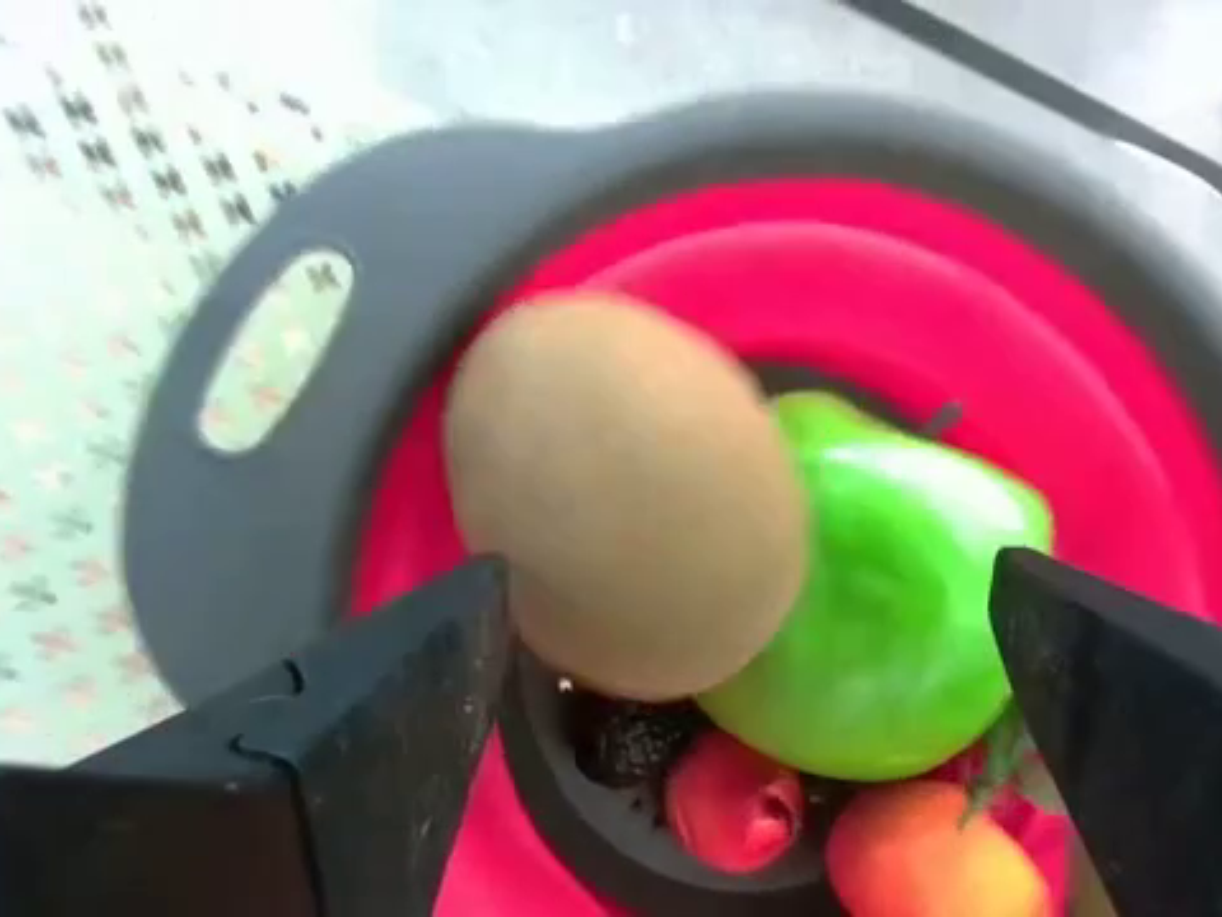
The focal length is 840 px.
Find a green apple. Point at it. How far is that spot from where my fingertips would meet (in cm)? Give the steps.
Where the fingertips would meet: at (774, 595), depth: about 10.9 cm
Green apple: at (869, 689), depth: about 14.5 cm
Forward = object depth - fingertip depth = 14.5 - 10.9 = 3.6 cm
Right of the fingertips: about 2.0 cm
Down from the fingertips: about 2.3 cm
Straight-line distance = sqrt(forward^2 + right^2 + down^2) = sqrt(3.6^2 + 2.0^2 + 2.3^2) = 4.7 cm
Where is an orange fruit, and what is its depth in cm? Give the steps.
Position in the image: (920, 864)
Opposite edges: (828, 848), (1019, 848)
Apparent size = 1019 - 828 = 191 px
Actual size: about 3.6 cm
Distance = focal length * actual size / apparent size = 840 * 3.6 / 191 = 15.8 cm
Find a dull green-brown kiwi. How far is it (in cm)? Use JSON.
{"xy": [614, 449], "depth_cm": 12.1}
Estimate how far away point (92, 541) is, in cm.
17.9
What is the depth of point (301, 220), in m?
0.128
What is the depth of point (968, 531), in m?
0.146
